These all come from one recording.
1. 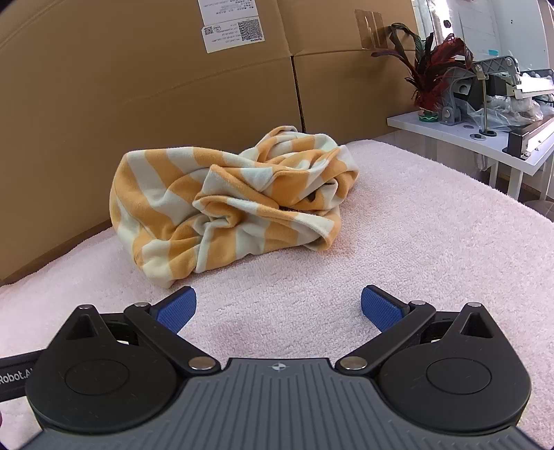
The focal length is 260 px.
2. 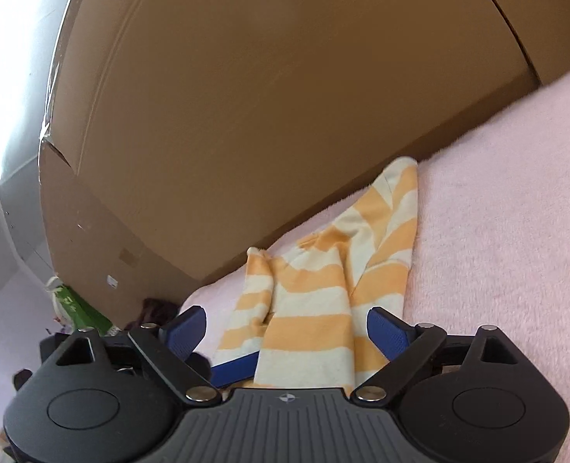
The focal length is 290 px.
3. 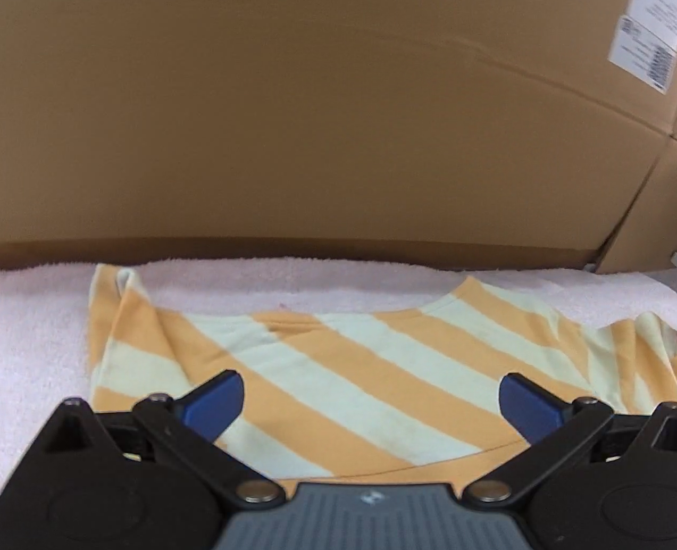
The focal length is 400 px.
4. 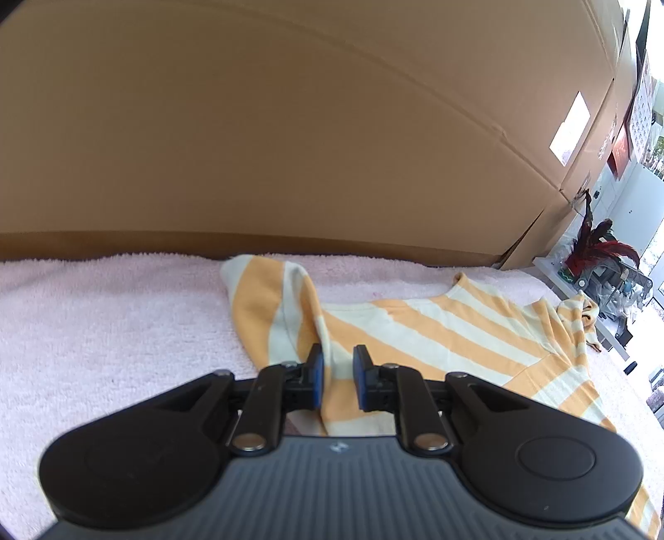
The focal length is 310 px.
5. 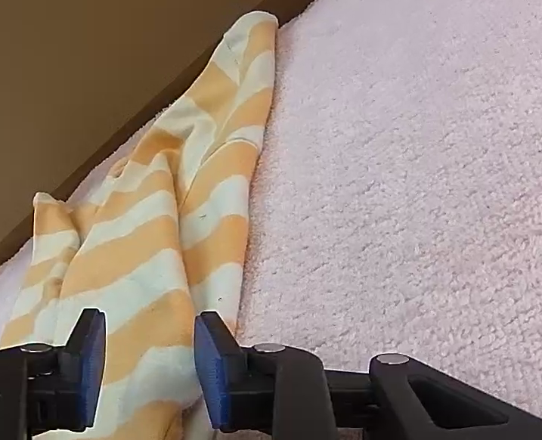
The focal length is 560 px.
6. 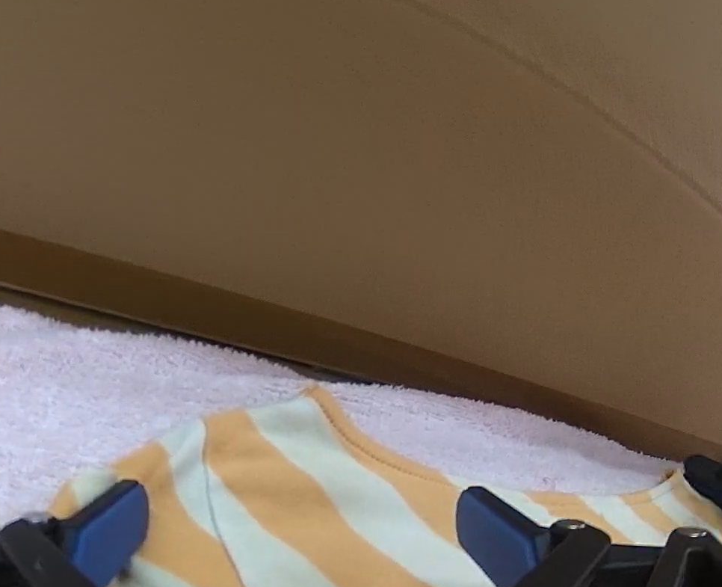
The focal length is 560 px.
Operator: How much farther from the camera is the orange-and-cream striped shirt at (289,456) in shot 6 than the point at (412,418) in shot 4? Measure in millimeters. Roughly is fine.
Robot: 112 mm.
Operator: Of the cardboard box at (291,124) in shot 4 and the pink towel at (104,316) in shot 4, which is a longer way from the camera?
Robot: The cardboard box.
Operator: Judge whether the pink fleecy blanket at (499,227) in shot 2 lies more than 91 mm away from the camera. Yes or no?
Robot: Yes.
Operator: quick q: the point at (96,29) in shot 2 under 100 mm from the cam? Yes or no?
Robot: No.
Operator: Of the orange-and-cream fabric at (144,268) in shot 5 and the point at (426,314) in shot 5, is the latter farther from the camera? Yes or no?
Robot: No.
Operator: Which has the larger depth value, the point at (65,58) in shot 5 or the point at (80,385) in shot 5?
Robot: The point at (65,58) in shot 5.
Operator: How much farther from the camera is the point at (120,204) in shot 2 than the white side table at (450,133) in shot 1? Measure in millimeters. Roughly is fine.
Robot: 143 mm.
